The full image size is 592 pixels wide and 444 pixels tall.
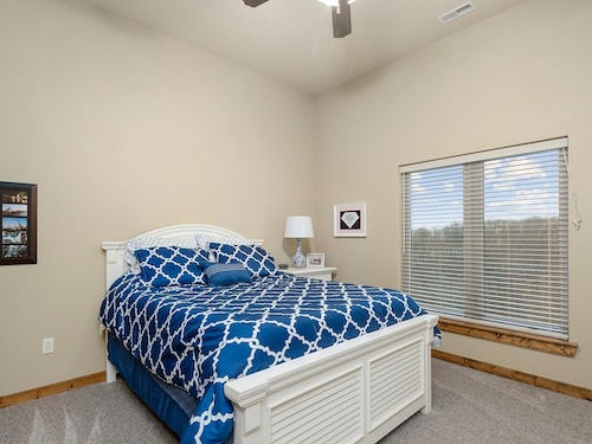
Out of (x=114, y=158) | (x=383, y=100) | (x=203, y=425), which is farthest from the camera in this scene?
(x=383, y=100)

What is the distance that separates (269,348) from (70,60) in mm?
2823

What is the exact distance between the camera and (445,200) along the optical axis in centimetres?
341

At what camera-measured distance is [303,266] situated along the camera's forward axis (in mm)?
4193

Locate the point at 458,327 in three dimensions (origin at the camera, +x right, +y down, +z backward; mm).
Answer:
(1524, 989, -3184)

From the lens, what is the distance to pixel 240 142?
13.0 ft

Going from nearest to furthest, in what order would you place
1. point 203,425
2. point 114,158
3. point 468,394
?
point 203,425 → point 468,394 → point 114,158

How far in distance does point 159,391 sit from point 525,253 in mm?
2934

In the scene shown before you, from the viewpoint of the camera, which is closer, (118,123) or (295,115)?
(118,123)

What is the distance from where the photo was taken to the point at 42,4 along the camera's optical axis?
8.96 ft

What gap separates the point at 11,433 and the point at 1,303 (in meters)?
0.88

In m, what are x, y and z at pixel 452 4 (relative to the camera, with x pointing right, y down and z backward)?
(1.30, -1.79, -2.90)

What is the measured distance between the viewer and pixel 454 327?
322cm

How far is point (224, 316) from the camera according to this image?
1684mm

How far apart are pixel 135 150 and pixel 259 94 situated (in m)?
1.66

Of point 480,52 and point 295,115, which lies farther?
point 295,115

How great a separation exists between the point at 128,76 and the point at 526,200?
360cm

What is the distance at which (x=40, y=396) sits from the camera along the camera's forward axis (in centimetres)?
258

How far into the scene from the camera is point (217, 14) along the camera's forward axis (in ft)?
10.1

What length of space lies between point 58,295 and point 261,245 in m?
2.00

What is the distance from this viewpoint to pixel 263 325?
5.17 feet

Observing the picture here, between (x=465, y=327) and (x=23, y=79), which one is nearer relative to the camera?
(x=23, y=79)

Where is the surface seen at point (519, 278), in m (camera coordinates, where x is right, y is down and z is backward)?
(1.89, 0.48, -2.88)
